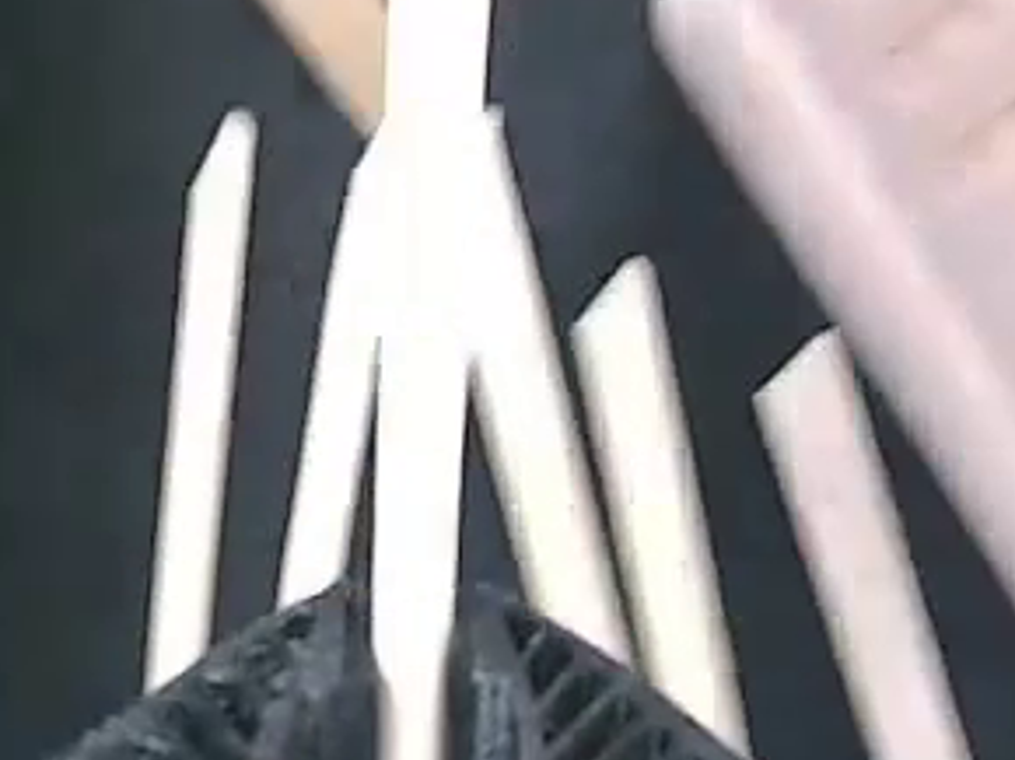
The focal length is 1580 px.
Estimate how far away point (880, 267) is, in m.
0.252
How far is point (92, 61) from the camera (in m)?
0.246
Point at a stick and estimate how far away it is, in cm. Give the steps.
Position in the image: (810, 404)
Endpoints: (861, 729), (951, 700)
Size in the image = sqrt((951 - 861)**2 + (729 - 700)**2) = 95 px
Physical size ~ 1.6 cm
Distance from the camera = focal length * physical size / size in the image = 1580 * 1.6 / 95 = 26.6 cm
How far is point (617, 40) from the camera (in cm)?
26.1
